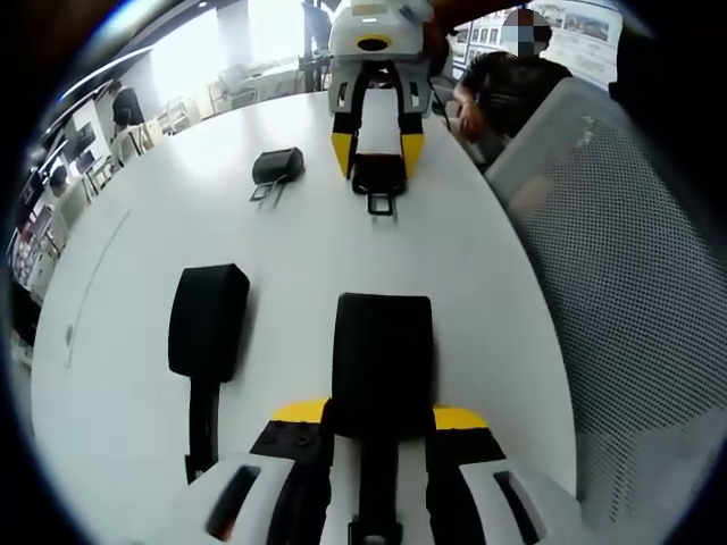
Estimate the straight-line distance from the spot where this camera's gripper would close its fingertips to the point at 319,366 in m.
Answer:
0.04

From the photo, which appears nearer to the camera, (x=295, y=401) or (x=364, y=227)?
(x=295, y=401)

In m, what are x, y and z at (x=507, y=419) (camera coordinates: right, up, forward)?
(0.082, -0.082, 0.115)

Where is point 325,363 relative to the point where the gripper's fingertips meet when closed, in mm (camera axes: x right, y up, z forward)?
(-32, 14, 18)

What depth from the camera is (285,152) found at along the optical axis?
21.4 cm

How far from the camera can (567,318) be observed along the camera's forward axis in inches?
6.38

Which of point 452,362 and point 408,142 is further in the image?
point 408,142

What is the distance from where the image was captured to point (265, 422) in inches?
4.42

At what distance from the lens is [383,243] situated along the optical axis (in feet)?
0.59

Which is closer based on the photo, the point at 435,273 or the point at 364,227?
the point at 435,273

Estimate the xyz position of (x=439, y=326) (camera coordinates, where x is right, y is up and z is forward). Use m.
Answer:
(0.041, -0.025, 0.148)

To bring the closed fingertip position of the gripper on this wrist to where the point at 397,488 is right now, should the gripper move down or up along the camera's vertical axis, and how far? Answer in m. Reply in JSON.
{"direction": "down", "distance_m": 0.049}

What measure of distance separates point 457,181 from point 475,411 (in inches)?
8.81

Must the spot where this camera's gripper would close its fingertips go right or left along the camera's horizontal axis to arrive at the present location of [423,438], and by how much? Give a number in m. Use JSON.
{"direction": "right", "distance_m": 0.023}

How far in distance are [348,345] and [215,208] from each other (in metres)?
0.22

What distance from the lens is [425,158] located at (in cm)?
25.6

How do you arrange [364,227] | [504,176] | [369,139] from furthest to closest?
[369,139], [504,176], [364,227]

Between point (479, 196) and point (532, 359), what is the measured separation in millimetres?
168

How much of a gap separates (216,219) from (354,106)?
0.18 m

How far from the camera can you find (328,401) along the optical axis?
0.318 ft

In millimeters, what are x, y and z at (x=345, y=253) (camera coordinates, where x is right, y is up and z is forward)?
(-21, 25, 175)

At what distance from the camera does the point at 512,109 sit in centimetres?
58.4

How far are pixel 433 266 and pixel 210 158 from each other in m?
0.38

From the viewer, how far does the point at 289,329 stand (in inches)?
5.63

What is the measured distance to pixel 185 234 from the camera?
188 mm

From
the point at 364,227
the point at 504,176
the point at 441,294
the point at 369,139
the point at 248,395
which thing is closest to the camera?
the point at 248,395

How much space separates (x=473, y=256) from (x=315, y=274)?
0.400ft
